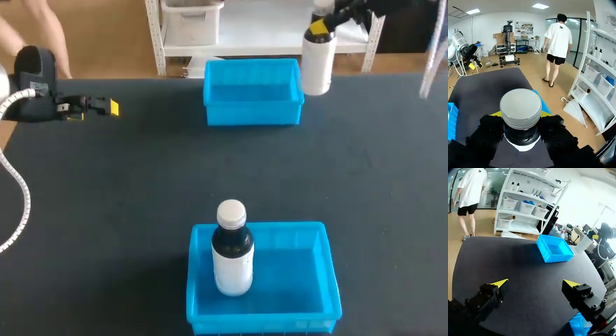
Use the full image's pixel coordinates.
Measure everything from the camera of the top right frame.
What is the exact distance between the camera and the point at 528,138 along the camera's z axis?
0.264 feet

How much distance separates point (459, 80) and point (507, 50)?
6.875ft

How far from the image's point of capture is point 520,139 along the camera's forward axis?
3.10 inches

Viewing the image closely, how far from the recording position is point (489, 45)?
3174mm

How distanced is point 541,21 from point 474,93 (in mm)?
5132

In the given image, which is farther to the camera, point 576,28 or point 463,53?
point 576,28

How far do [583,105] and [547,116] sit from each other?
4.730 feet

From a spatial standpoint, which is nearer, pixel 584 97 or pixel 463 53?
pixel 463 53

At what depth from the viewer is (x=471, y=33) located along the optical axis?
2.262m

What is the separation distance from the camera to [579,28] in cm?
209.9

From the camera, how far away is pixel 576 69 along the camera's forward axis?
2.840m

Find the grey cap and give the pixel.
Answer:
[520,108]

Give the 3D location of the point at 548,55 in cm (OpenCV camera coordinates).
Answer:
(35.6, -58.4, 148.7)

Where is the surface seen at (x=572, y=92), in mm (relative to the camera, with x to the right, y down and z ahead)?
(836, 175, 1406)

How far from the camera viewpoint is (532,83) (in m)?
1.852

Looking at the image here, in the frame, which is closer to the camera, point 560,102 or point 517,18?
point 560,102

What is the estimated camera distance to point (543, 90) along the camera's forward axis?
66.81 inches

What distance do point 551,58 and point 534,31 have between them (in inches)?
138.75
